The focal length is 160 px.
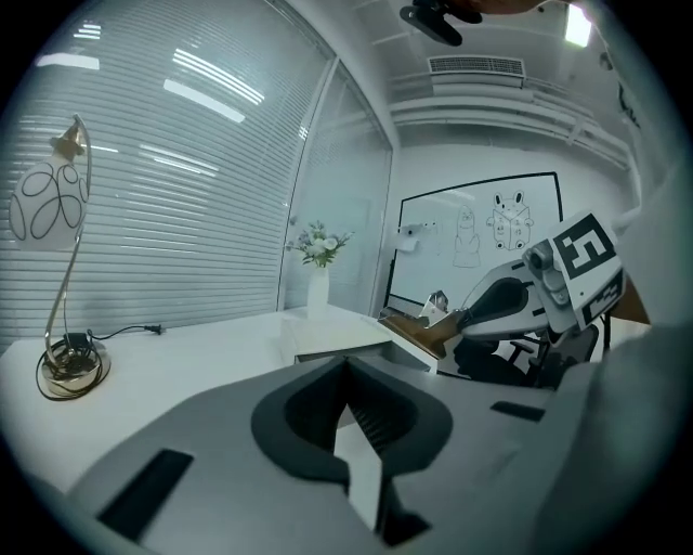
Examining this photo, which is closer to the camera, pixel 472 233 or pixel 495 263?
pixel 495 263

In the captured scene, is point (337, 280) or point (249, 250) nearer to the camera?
point (249, 250)

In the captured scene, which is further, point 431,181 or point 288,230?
point 431,181

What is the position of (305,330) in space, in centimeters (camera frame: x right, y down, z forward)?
(-8.8, 12.1, 35.6)

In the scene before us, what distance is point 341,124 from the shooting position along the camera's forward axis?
788 mm

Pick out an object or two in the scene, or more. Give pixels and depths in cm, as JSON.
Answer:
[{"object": "container", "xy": [337, 335], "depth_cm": 36.1}]

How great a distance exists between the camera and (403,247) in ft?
4.426

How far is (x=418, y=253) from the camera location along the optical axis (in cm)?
124.5

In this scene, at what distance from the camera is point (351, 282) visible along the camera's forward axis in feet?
3.943

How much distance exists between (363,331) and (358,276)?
912 mm

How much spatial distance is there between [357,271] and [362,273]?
3.35 inches

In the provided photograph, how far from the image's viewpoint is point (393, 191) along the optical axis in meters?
1.606

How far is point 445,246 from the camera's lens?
1.046m

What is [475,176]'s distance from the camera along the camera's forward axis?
1.290 m

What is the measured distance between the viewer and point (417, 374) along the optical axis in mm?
74

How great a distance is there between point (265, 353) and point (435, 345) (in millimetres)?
363

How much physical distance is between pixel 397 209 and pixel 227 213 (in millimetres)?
1492

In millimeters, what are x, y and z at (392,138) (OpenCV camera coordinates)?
(518, -1510, 1438)
